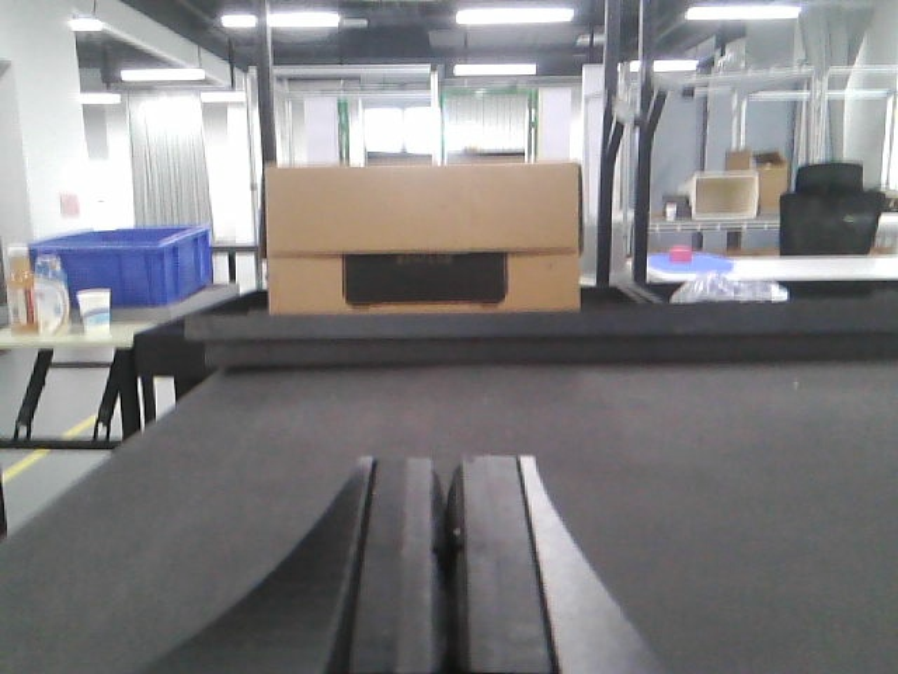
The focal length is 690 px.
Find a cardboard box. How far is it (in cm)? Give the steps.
Pixel: (387, 239)
Edges: (269, 241), (579, 236)
Apparent size = √((579 - 269)² + (241 - 236)²) = 310 px
True size ≈ 43.2 cm
Distance from the camera = focal length · true size / apparent size = 690 · 43.2 / 310 = 96.2 cm
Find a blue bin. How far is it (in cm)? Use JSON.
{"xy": [150, 267], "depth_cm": 149.1}
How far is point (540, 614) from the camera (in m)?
0.080
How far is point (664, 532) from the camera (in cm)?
50.9
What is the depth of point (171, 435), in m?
0.740
